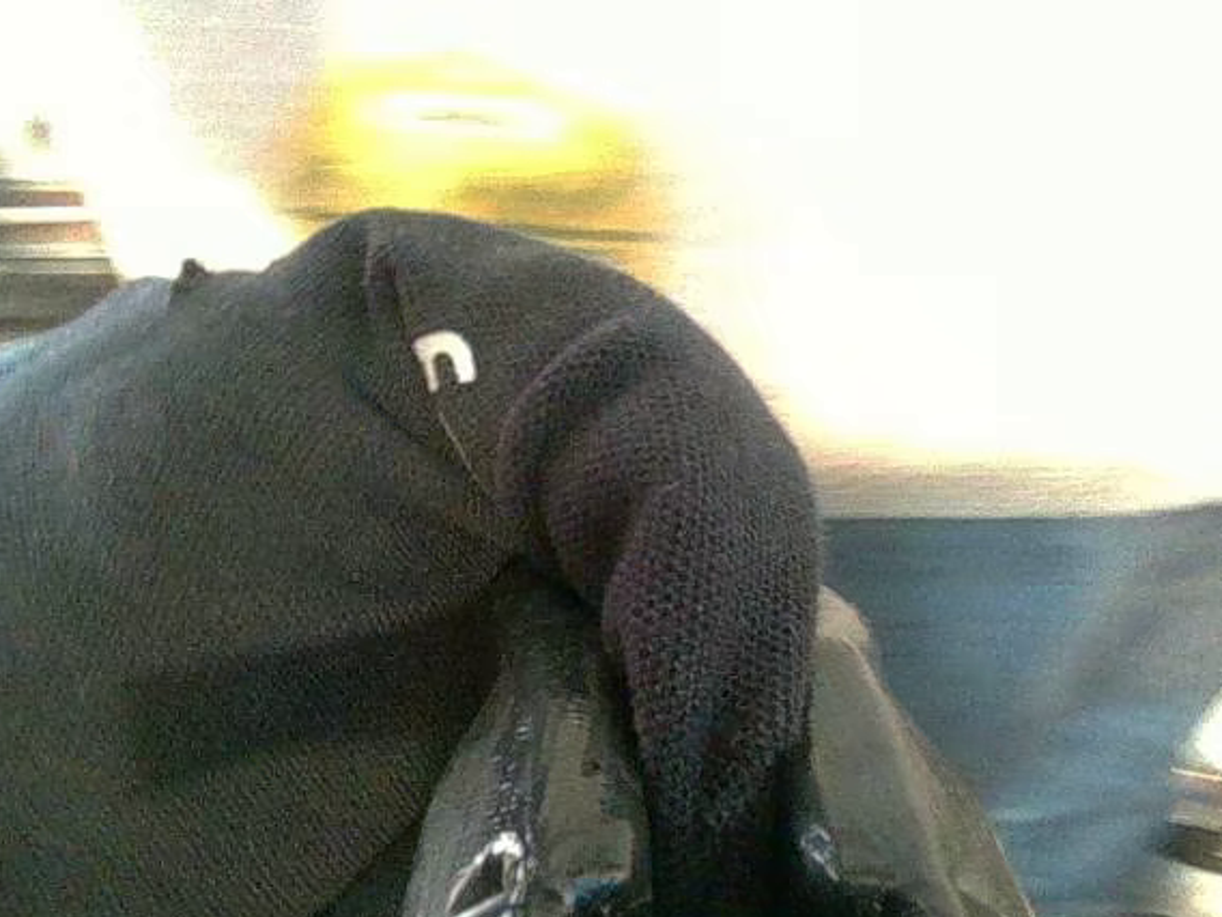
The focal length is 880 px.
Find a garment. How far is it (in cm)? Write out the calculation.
Location: (211, 526)
Edges: (357, 218), (357, 877)
Apparent size = 877 - 218 = 659 px
Physical size ≈ 7.1 cm
Distance from the camera = focal length · physical size / apparent size = 880 · 7.1 / 659 = 9.5 cm
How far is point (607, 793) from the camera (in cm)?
5.7
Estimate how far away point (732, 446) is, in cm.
6.6
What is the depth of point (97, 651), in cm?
8.5
